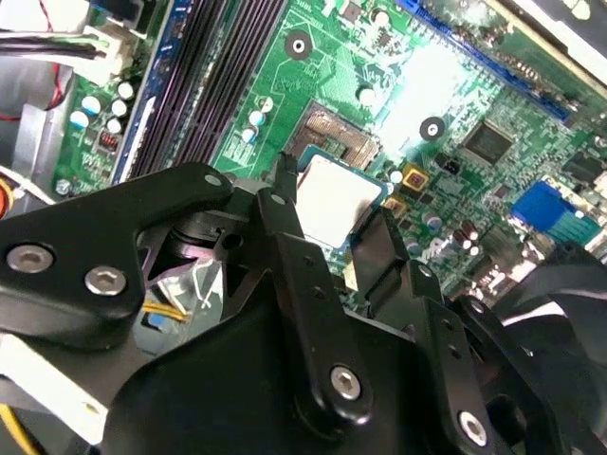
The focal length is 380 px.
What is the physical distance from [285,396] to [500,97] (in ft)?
0.565

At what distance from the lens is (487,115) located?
18.0 cm

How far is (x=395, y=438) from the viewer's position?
0.067 m

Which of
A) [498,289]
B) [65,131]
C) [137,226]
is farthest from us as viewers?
[498,289]

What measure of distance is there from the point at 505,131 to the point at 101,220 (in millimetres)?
183

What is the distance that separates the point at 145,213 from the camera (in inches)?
3.32

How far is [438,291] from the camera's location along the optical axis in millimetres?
120

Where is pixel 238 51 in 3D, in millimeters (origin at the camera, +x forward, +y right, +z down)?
(161, -27, -74)

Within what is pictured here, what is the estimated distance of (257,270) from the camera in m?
0.098

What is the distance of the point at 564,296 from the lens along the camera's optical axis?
15.3 cm

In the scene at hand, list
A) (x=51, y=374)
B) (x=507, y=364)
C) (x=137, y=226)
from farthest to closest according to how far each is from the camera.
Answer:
(x=507, y=364) > (x=137, y=226) > (x=51, y=374)

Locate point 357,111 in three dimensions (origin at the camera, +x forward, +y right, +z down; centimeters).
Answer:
(17.8, 2.6, -5.4)

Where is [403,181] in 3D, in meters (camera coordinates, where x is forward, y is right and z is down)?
(0.189, 0.051, -0.022)

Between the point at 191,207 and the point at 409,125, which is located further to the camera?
the point at 409,125

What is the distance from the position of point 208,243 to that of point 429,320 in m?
0.064

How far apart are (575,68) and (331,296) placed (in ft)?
0.304

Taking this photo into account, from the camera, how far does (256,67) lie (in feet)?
0.544

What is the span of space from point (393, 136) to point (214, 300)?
0.126 m

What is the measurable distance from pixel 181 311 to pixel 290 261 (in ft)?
0.532

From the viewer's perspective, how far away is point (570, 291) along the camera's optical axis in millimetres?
152

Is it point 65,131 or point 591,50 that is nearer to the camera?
point 591,50

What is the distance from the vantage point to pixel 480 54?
0.506 ft

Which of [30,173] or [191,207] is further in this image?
[30,173]
